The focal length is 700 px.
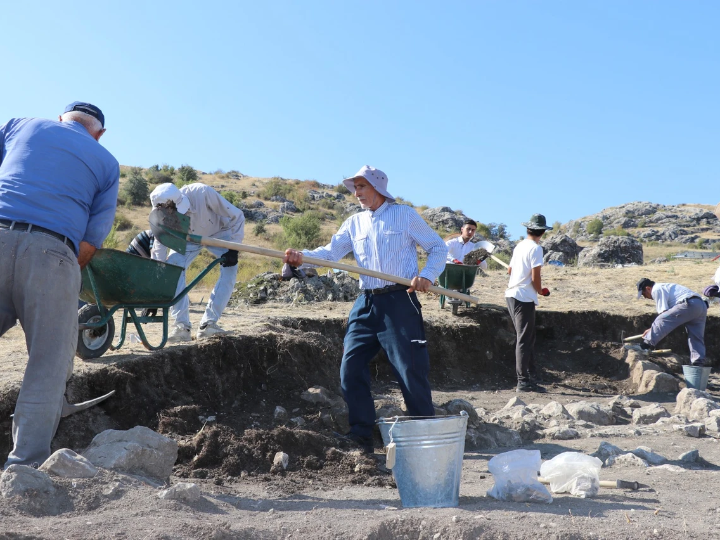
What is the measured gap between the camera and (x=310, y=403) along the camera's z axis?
5866 millimetres

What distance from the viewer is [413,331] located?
4467 millimetres

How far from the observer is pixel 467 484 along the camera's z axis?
14.0 feet

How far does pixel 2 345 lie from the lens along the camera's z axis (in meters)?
6.96

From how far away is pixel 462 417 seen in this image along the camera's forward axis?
11.0 ft

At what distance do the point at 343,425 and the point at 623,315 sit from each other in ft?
21.2

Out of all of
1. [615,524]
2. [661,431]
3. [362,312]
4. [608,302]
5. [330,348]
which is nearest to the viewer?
[615,524]

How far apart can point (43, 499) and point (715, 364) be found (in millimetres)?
10184

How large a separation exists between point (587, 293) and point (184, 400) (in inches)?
371

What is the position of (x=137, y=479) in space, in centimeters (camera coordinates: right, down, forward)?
(-104, 98, 325)

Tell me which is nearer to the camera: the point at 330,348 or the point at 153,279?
the point at 153,279

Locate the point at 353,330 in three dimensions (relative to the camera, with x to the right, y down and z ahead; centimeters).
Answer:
(-4, 41, 472)

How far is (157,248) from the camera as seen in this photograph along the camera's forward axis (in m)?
6.37

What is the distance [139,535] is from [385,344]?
222 cm

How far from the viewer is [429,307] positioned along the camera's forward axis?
1073cm

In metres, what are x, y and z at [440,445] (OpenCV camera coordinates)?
(0.38, 0.84, 3.31)

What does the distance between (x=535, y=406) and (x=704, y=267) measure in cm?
1374

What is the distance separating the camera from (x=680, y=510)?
11.0ft

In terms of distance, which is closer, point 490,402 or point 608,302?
point 490,402

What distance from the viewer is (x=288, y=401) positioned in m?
5.99

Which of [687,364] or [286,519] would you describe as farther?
[687,364]

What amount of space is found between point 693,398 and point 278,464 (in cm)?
464

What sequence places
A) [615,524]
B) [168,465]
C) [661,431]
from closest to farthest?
[615,524]
[168,465]
[661,431]
